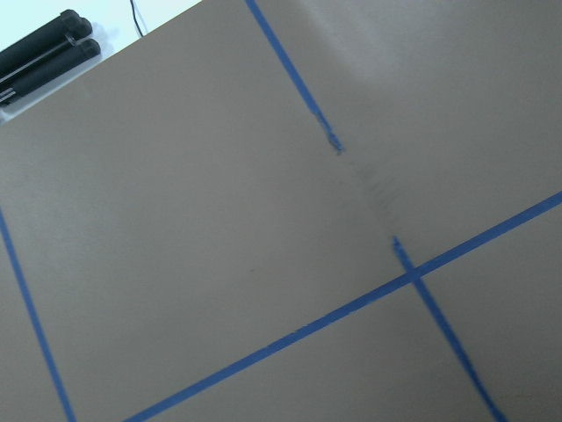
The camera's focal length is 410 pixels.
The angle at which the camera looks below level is 76 degrees.
